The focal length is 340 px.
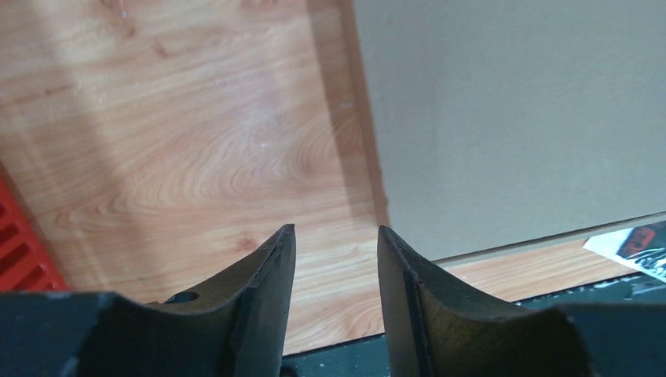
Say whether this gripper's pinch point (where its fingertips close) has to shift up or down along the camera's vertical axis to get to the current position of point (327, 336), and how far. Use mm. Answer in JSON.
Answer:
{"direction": "down", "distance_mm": 109}

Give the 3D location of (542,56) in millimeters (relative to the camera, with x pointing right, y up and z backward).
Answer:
(100, 67, -166)

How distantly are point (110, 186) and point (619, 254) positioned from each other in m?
0.401

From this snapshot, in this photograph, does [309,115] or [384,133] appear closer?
[384,133]

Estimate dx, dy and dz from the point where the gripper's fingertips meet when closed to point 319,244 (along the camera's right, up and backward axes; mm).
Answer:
(-14, -23, -113)

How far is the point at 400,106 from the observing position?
0.557ft

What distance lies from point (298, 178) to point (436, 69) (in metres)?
0.119

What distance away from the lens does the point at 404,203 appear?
0.607ft

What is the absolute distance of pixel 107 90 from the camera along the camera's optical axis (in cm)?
21.2

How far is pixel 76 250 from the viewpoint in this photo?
0.250m

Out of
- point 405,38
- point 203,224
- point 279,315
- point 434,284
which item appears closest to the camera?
point 434,284

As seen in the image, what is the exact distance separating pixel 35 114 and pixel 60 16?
63mm

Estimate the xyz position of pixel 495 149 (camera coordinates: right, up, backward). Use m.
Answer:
(0.083, 0.023, -0.180)

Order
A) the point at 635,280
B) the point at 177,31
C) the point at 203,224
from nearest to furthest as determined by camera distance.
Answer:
1. the point at 177,31
2. the point at 203,224
3. the point at 635,280

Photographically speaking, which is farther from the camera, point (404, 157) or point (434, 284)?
point (404, 157)

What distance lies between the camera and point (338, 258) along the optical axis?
0.268 meters

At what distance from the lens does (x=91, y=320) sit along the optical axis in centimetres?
3.2

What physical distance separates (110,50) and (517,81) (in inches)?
9.18

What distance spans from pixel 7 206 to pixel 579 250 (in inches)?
16.58

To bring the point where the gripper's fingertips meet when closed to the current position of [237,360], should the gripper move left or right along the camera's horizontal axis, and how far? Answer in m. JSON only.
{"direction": "left", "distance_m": 0.018}

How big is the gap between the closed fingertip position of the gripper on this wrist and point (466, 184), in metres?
0.081

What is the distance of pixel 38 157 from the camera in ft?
0.732

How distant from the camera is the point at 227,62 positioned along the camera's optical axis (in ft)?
0.692

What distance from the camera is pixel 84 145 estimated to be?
0.223 meters

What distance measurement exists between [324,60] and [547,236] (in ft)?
0.570

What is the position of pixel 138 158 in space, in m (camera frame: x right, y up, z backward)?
(-0.136, 0.023, -0.228)

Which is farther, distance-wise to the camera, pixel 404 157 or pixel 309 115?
pixel 309 115
